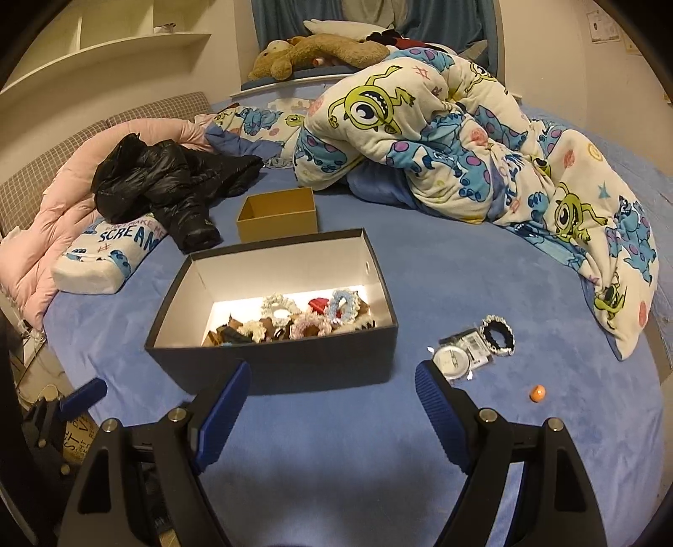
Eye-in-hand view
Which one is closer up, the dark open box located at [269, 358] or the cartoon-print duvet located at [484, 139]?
dark open box
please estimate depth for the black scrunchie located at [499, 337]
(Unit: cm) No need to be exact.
35
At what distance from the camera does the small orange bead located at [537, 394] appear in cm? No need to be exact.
25
